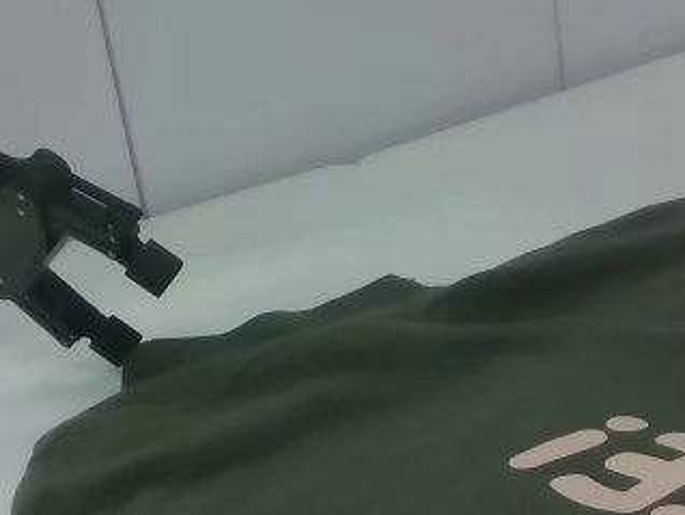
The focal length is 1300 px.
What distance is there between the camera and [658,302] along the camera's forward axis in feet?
1.816

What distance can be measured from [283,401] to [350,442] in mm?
48

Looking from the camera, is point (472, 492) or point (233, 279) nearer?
point (472, 492)

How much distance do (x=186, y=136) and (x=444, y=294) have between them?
0.399 meters

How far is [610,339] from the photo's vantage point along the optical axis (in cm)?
51.5

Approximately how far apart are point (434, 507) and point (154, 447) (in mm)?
121

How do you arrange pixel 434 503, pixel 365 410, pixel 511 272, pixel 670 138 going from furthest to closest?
pixel 670 138
pixel 511 272
pixel 365 410
pixel 434 503

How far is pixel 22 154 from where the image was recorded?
881 mm

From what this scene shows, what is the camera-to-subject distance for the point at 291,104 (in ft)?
3.214

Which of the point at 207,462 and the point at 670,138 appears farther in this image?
the point at 670,138

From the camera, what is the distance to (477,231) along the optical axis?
2.388ft

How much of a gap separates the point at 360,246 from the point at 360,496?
0.325m

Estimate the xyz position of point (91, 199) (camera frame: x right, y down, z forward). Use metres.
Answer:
(-0.103, -0.024, 0.534)

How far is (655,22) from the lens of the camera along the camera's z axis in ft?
3.755

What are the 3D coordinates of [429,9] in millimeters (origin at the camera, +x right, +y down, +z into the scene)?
(66, -189, 1027)

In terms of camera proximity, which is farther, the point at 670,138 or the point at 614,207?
the point at 670,138

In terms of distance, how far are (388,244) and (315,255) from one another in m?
0.041

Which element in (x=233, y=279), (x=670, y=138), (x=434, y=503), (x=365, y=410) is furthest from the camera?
(x=670, y=138)

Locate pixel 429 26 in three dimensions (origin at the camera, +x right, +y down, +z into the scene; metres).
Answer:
(0.066, -0.176, 1.030)

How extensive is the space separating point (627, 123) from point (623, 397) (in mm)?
487

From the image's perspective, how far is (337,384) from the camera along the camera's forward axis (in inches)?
20.33

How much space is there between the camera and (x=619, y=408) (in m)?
0.463

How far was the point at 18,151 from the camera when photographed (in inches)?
34.60
